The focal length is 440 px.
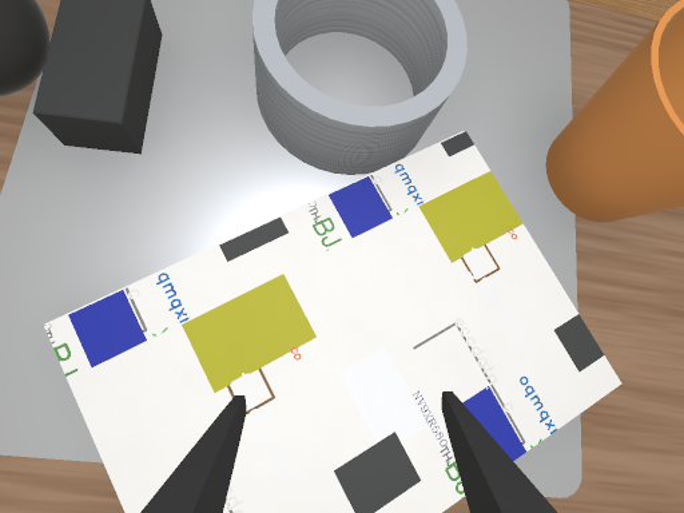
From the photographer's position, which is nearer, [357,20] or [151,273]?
[151,273]

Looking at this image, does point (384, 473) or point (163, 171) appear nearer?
point (384, 473)

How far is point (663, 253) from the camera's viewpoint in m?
0.243

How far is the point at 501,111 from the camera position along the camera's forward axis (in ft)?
0.809

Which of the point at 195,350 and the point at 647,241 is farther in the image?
the point at 647,241

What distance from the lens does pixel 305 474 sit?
0.584ft

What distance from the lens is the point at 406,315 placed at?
20.0cm

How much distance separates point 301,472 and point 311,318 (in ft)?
0.205

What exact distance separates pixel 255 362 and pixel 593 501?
0.172m

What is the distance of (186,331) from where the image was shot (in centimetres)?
18.3

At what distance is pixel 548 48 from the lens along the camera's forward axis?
262 millimetres

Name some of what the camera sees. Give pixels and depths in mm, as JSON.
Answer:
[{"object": "block", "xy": [100, 74], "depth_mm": 184}, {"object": "cup", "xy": [628, 134], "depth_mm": 177}, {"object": "book", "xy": [339, 346], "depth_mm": 192}]

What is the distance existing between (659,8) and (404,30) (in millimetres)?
1392

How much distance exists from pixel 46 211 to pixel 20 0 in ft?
0.280

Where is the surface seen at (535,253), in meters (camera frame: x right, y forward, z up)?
(0.096, 0.217, 0.002)

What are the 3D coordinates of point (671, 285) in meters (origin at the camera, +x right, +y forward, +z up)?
(0.181, 0.239, -0.016)

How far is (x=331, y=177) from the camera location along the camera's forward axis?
221 millimetres

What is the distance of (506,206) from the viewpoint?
221 millimetres
